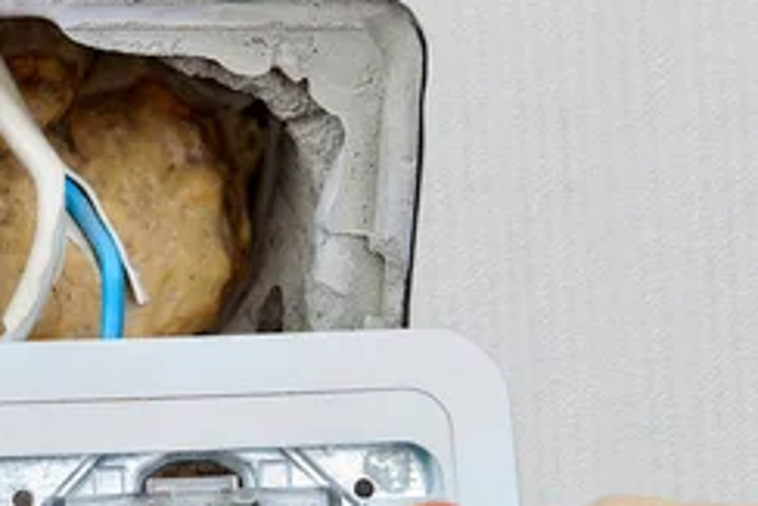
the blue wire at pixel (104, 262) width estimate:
0.003m
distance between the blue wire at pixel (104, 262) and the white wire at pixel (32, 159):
0.018m
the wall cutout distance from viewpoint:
0.477m
